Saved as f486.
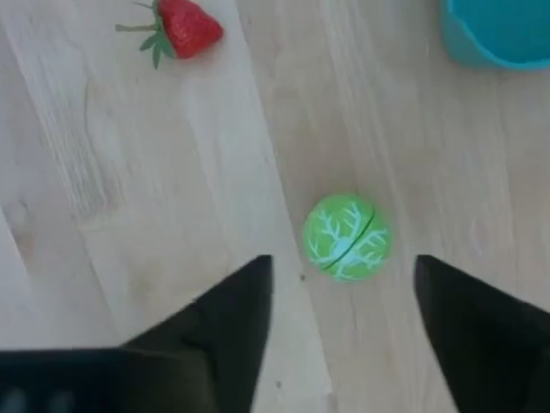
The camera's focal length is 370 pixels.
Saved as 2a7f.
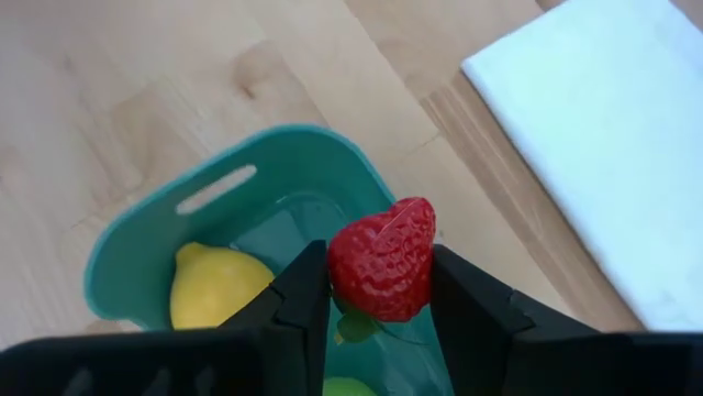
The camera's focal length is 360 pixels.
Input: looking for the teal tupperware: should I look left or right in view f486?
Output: Right
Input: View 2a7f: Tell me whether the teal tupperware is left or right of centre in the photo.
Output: Left
